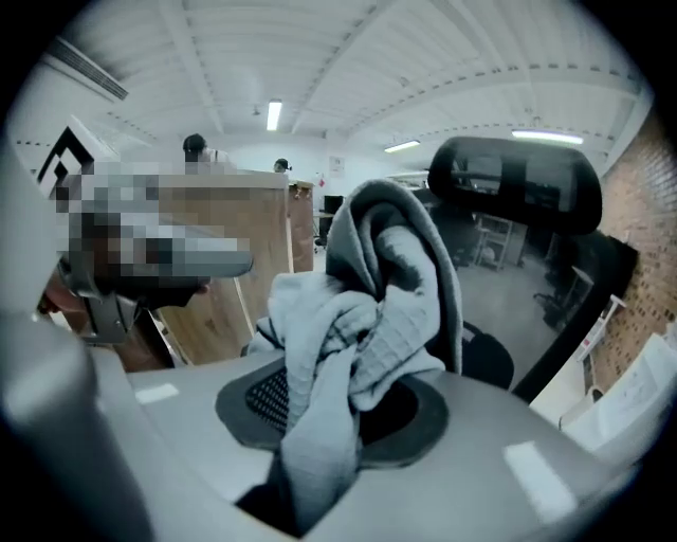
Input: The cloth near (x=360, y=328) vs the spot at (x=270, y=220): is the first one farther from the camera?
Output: No.
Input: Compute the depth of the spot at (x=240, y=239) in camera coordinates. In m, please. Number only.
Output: 0.604
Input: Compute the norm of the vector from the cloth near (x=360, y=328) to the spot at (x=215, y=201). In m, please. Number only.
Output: 0.687
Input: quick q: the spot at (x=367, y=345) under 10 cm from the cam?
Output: Yes.
